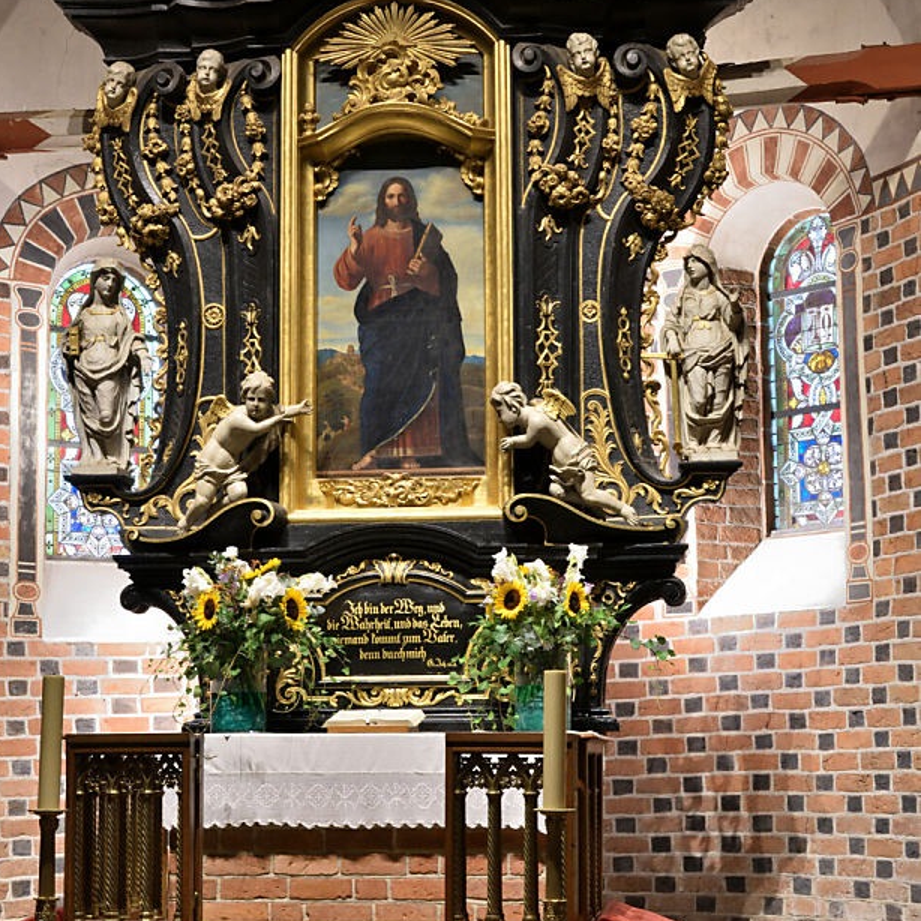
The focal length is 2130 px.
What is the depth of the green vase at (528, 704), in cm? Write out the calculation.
Endpoints: (528, 677), (528, 732)
True size ≈ 23.8 cm
Size in pixels = 732 − 677 = 55 px
Distance = focal length × true size / size in pixels = 2130 × 23.8 / 55 = 921.7 cm
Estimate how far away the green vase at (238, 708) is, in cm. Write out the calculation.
Endpoints: (238, 676), (238, 732)
True size ≈ 25.3 cm
Size in pixels = 732 − 676 = 56 px
Distance = focal length × true size / size in pixels = 2130 × 25.3 / 56 = 962.3 cm
